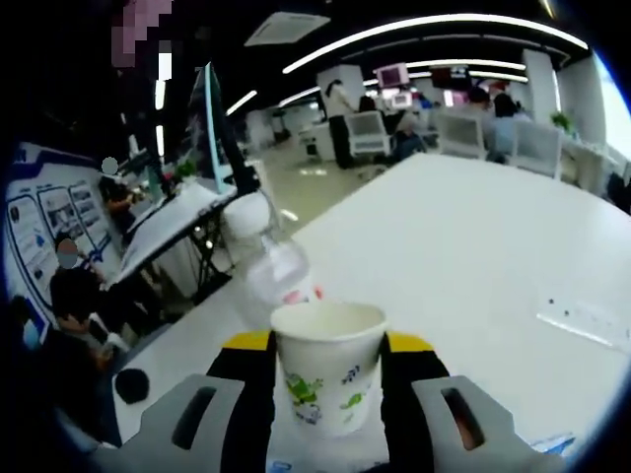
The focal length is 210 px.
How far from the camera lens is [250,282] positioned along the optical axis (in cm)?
15.3

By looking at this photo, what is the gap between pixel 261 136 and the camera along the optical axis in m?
4.757

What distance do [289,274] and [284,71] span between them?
5.675 m

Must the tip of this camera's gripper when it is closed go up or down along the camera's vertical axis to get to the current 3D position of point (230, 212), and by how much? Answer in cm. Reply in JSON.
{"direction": "up", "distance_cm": 7.5}

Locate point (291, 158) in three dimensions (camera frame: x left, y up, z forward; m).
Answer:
(0.788, 1.905, 4.520)

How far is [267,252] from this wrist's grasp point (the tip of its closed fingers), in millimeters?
72

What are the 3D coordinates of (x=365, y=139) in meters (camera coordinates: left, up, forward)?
(-0.473, 1.208, 2.259)

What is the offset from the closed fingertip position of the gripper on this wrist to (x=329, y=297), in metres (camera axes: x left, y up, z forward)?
(0.006, -0.022, 0.151)

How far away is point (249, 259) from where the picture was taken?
0.484ft

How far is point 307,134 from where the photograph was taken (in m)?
3.962

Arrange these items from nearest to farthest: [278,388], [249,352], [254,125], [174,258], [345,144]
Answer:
[249,352] < [278,388] < [174,258] < [345,144] < [254,125]

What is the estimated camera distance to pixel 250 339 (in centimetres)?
8.8

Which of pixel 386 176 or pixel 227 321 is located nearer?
pixel 227 321

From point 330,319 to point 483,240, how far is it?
0.310 meters

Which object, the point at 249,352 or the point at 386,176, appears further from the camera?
the point at 386,176

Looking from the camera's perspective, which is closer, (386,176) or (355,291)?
(355,291)

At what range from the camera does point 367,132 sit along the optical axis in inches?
86.15

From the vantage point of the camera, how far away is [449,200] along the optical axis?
40.2 cm

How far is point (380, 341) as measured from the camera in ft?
0.306

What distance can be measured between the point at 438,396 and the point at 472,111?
6.304 ft

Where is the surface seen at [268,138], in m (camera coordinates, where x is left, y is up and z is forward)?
(1.478, 2.660, 4.837)

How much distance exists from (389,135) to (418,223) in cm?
226.7

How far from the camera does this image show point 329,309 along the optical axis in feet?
0.403

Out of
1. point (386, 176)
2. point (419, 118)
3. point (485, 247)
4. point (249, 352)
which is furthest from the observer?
point (419, 118)

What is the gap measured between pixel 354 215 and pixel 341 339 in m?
0.379

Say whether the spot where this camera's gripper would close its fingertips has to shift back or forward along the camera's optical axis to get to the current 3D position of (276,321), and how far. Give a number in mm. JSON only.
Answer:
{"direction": "back", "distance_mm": 25}

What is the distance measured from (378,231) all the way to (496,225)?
238 mm
